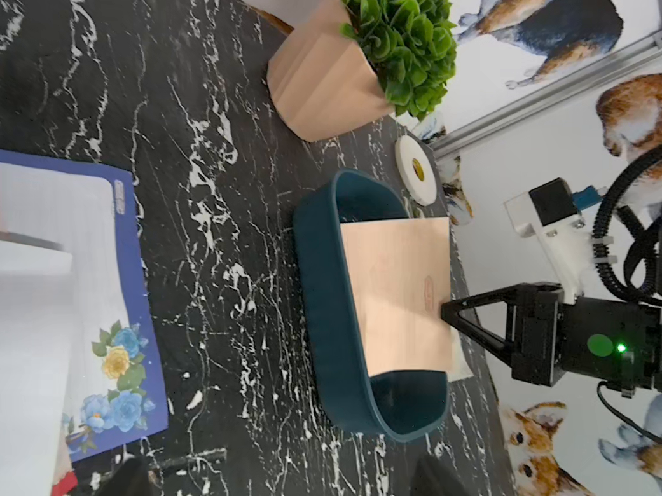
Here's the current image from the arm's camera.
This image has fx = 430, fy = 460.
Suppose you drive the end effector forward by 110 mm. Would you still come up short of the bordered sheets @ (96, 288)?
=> Yes
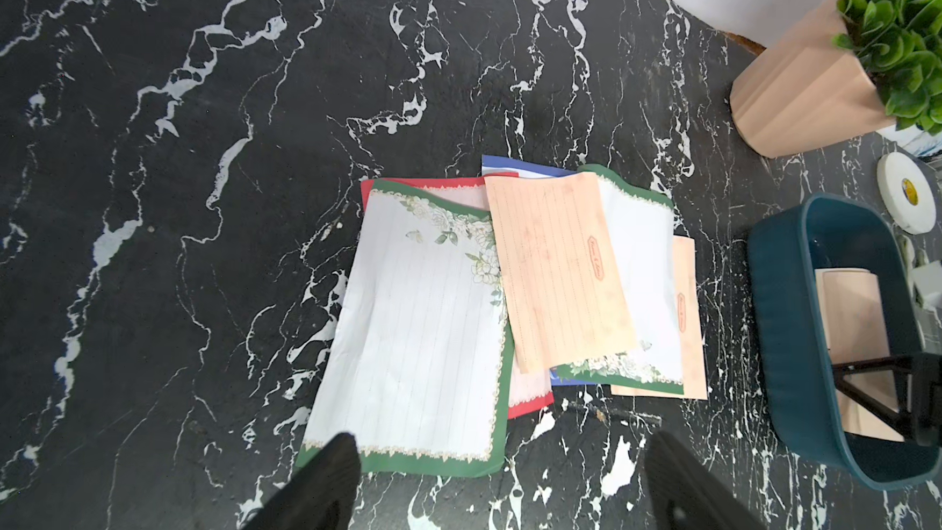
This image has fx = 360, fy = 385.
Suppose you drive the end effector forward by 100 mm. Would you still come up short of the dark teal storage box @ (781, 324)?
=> Yes
